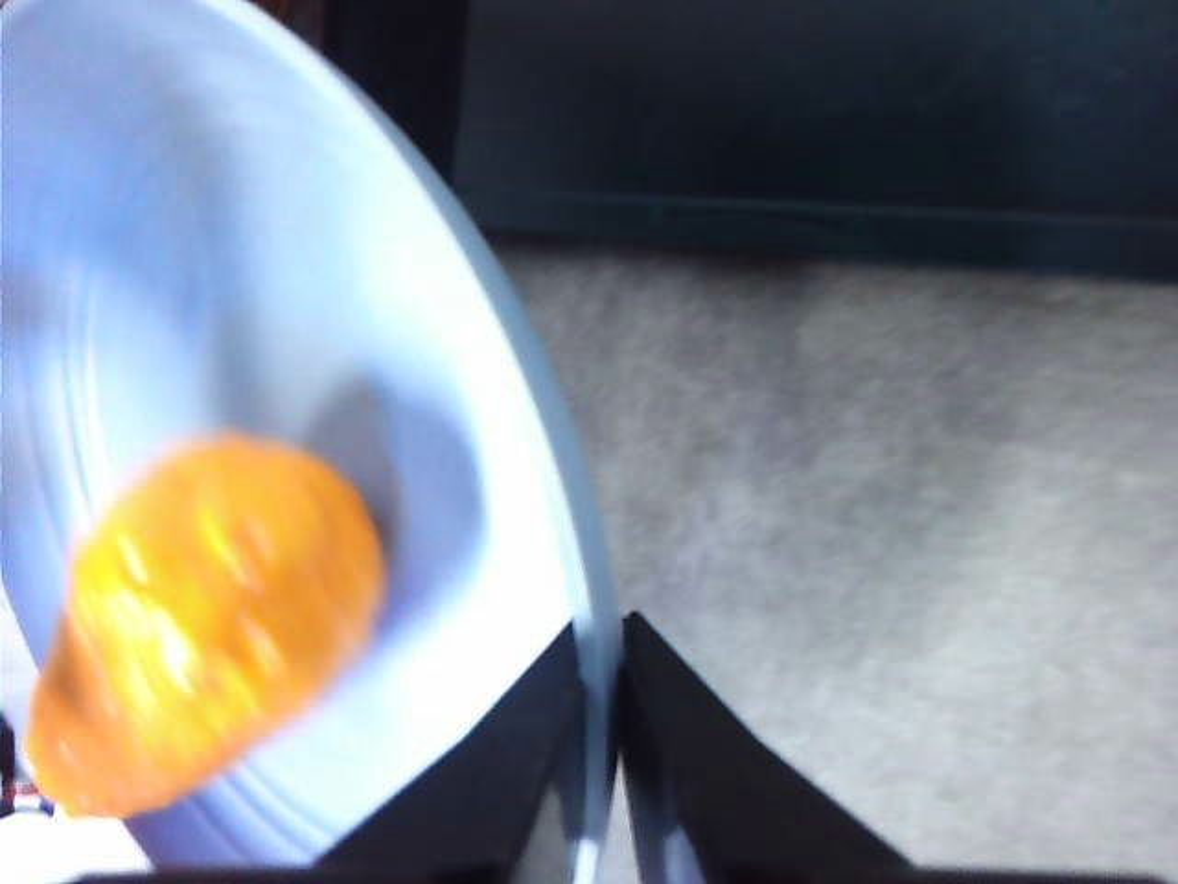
I'd like to know the distance between the plate seen at (221, 275) and the corn seen at (203, 616).
[A] 3 cm
[B] 6 cm
[B]
In this image, is the corn seen at (203, 616) narrower than 10 cm?
[A] No
[B] Yes
[B]
Quick one: depth of the corn seen at (203, 616)?
[A] 6 cm
[B] 14 cm
[B]
